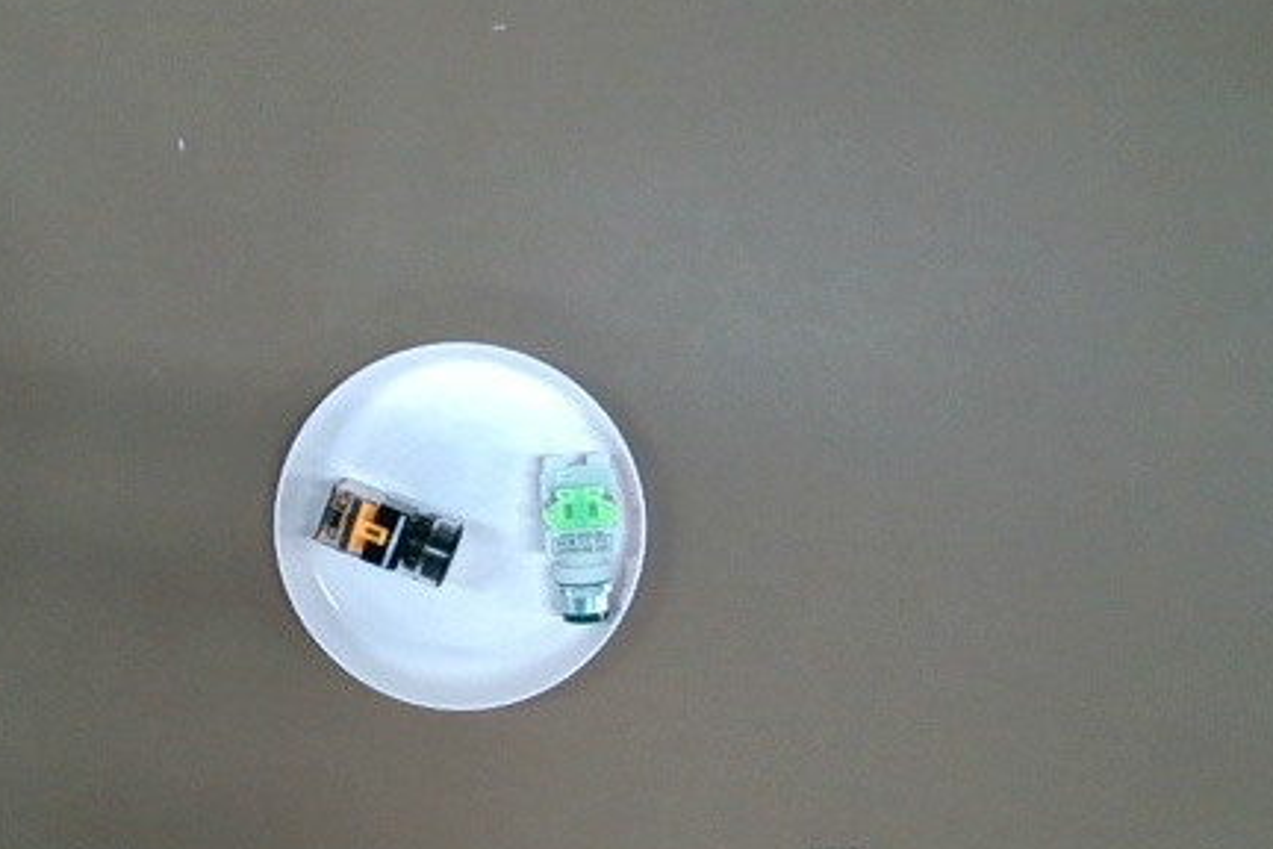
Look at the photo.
width of the plate seen at [443, 425] in scene: 18.3 centimeters
the plate seen at [443, 425] distance from viewpoint: 57.0 centimeters
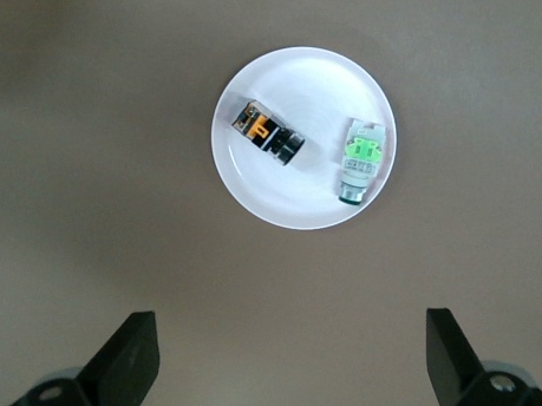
the plate seen at [312, 87] distance from viewpoint: 45.3 centimeters
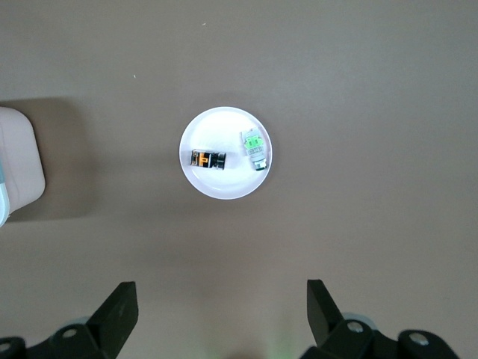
the plate seen at [214, 131] distance from viewpoint: 57.4 centimeters
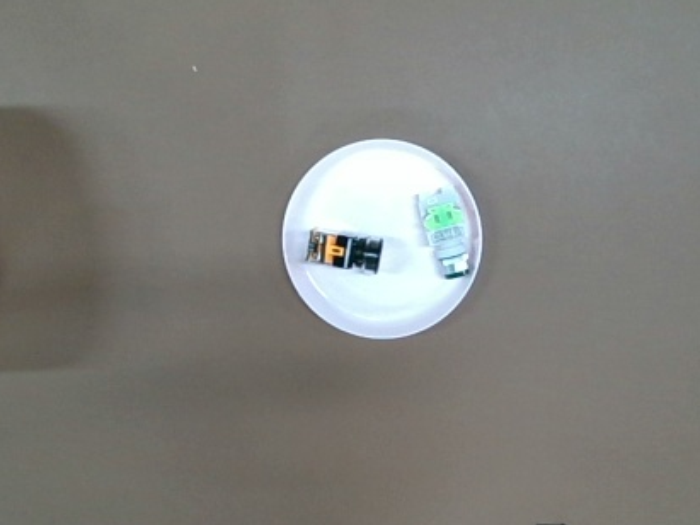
the plate seen at [363, 190] distance from viewpoint: 61.1 centimeters
